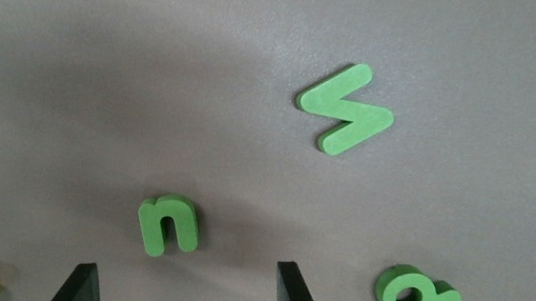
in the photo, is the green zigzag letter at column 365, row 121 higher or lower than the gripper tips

higher

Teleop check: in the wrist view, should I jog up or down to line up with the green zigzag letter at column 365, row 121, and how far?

6 centimetres up

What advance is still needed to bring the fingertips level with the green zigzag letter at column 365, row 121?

roughly 1 centimetre

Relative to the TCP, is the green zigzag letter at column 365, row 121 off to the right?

yes

